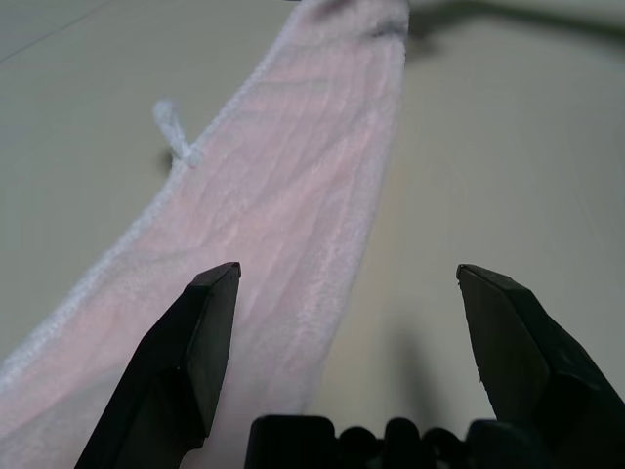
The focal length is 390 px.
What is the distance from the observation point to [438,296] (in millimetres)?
177

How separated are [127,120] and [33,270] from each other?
126mm

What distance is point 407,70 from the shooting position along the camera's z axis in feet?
1.007

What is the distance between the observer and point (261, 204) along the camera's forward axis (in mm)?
207

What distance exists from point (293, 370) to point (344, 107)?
0.614 feet

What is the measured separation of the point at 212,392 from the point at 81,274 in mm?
134

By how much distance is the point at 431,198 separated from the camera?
0.711ft

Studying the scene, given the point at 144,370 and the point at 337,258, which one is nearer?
the point at 144,370

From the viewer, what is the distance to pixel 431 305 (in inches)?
6.85

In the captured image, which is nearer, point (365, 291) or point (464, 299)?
point (464, 299)

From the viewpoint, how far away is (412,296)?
0.581 ft

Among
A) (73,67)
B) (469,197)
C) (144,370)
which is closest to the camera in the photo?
(144,370)

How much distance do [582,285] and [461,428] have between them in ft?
0.307

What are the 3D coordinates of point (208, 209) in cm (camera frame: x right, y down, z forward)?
(-5.6, -1.6, 20.6)

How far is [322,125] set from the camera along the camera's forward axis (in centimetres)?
25.5

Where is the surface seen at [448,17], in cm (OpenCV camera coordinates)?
(13.1, -21.7, 37.2)

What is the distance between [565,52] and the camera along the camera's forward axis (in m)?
0.324

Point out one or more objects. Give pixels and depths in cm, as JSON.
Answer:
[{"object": "towel", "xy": [292, 196], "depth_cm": 21.1}]
